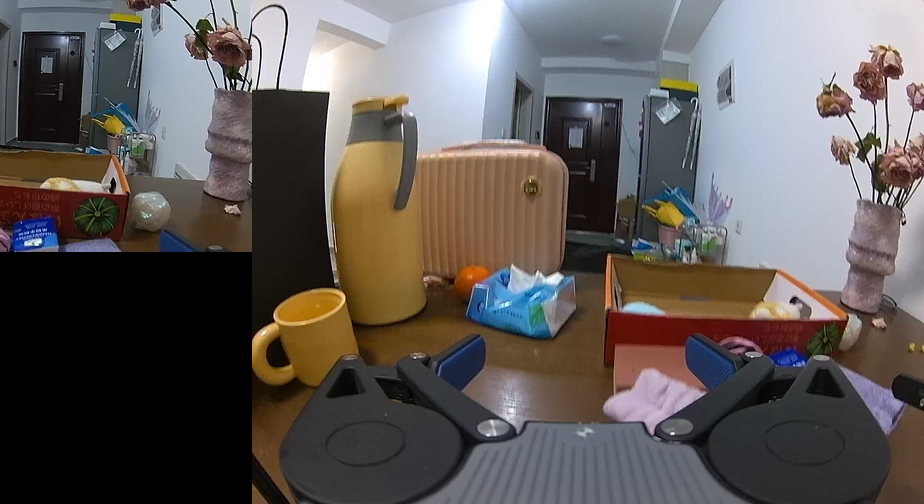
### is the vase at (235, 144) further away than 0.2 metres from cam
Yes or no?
Yes.

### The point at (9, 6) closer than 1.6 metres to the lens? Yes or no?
No.

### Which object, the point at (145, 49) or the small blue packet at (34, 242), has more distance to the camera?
My answer is the point at (145, 49).

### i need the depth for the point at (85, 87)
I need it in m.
Around 4.75 metres.

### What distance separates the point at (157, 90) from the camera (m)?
The camera is 2.26 metres from the point at (157, 90).

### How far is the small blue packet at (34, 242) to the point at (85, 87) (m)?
Just about 4.62 metres.

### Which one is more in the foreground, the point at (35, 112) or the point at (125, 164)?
Should be the point at (125, 164).

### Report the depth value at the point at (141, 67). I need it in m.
The point at (141, 67) sits about 3.03 metres away.

